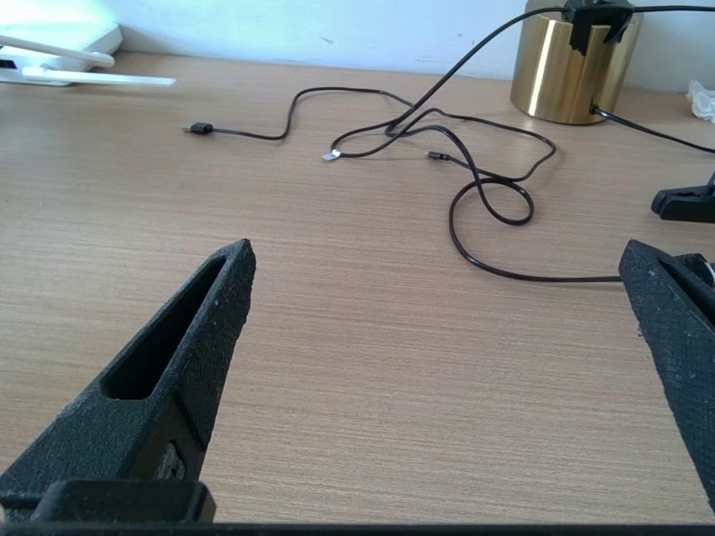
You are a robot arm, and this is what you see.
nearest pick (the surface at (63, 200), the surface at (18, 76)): the surface at (63, 200)
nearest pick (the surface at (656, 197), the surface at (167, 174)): the surface at (656, 197)
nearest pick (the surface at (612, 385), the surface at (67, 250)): the surface at (612, 385)
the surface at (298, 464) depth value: 9.7 inches
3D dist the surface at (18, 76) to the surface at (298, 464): 23.1 inches
